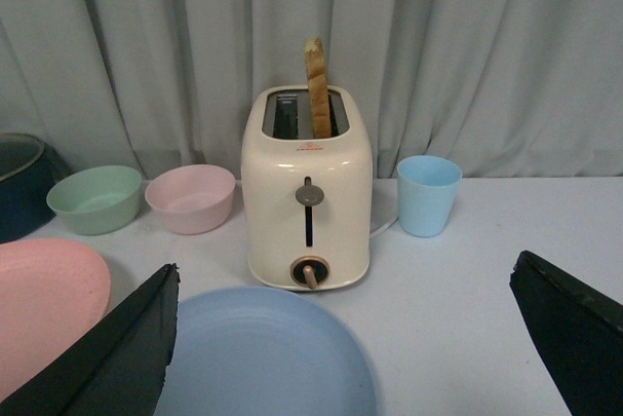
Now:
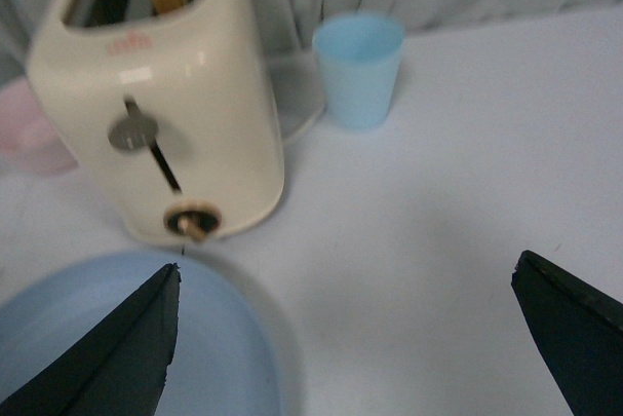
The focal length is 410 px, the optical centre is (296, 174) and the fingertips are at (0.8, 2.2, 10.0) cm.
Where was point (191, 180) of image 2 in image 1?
[321, 240]
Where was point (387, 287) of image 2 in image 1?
[446, 343]
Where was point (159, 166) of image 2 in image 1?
[306, 224]
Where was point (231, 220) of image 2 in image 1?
[334, 278]
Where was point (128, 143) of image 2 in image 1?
[305, 201]
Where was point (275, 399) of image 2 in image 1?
[368, 397]
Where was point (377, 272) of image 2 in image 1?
[438, 332]
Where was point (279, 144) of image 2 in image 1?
[369, 234]
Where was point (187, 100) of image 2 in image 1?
[337, 184]
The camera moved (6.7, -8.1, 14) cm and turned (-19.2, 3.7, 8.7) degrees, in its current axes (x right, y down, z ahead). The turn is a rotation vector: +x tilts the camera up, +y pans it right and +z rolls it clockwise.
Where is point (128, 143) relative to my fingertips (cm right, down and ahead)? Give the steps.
Same point in image 1: (305, 201)
Lens distortion: small
With the camera's turn undone = (305, 201) rotated by (19.2, -3.7, -8.7) degrees = (272, 62)
Shift in x = 272 − 128 = 144 px
Pixels from centre = 272 − 296 = -24 px
Depth = (focal length × move right − pixels from centre × move ahead) / shift = (410 × 6.7 − (-24) × 14) / 144 = (2747 − (-336)) / 144 = 3083 / 144 = 21.4 cm
Right of the camera = (x − centre x) × depth / focal length = (128 − 296) × 21.4 / 410 = -8.8 cm
Down from the camera = (y − centre y) × depth / focal length = (143 − 174) × 21.4 / 410 = -1.6 cm
Offset = (right, down, depth) − fingertips = (-8.8, -1.6, 21.4) − (0.8, 2.2, 10.0) = (-9.6, -3.8, 11.4) cm
Between the fingers? no
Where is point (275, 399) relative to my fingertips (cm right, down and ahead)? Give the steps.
Same point in image 1: (368, 397)
Lens distortion: small
With the camera's turn undone = (368, 397) rotated by (19.2, -3.7, -8.7) degrees = (354, 231)
Shift in y = 231 − 399 = -168 px
Pixels from centre = 231 − 174 = 57 px
Depth = (focal length × move down − pixels from centre × move ahead) / shift = (410 × (-8.1) − 57 × 14) / (-168) = (-3321 − 798) / (-168) = -4119 / (-168) = 24.5 cm
Right of the camera ≈ -1.2 cm
Down from the camera ≈ 13.6 cm
Offset = (right, down, depth) − fingertips = (-1.2, 13.6, 24.5) − (0.8, 2.2, 10.0) = (-2.0, 11.4, 14.5) cm
Between the fingers? no
